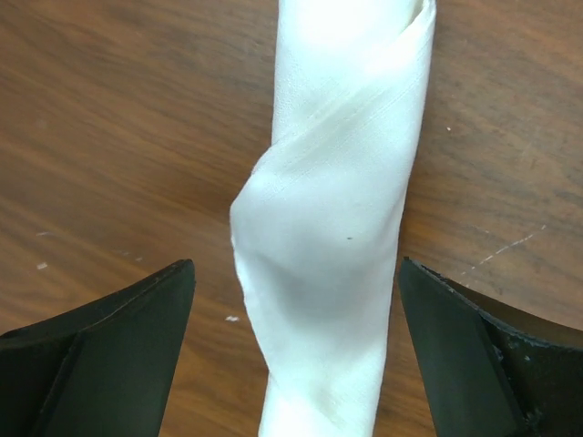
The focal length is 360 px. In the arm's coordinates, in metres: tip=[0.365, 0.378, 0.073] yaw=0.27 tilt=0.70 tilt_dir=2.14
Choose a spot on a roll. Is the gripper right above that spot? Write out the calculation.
Roll: pixel (337, 218)
Going straight down, the gripper lands at: (305, 255)
Offset right in the picture ≈ 0.014 m
Offset up in the picture ≈ 0.018 m
Picture right, in the arm's axes = (cos(yaw), sin(yaw)) = (cos(0.27), sin(0.27)) = (0.964, 0.267)
Picture up, in the arm's axes = (-sin(yaw), cos(yaw)) = (-0.267, 0.964)
Move = offset right × picture right + offset up × picture up = 0.014 × (0.964, 0.267) + 0.018 × (-0.267, 0.964) = (0.009, 0.021) m
Target = tip + move = (0.365, 0.378) + (0.009, 0.021) = (0.374, 0.399) m
Length of the move = √(0.009² + 0.021²) = 0.023 m
Lined up (within 0.02 m)? 0.023 ≥ 0.02, so no
